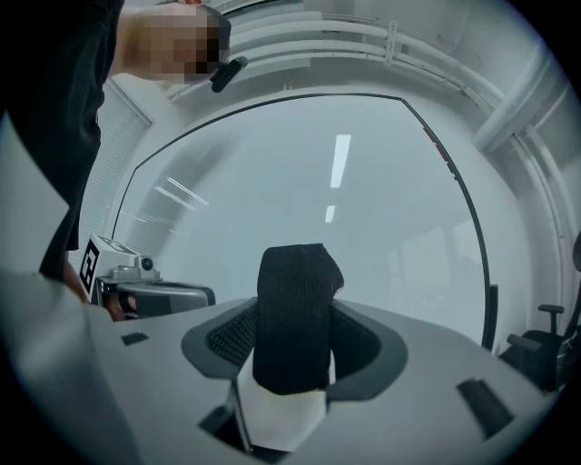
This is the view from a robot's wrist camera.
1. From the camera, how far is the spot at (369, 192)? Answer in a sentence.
The camera is 20.4 centimetres from the spot at (369, 192).
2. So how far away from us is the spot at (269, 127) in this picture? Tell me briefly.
Depth: 28.9 centimetres.
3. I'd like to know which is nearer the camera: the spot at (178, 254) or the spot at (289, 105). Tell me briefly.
the spot at (178, 254)
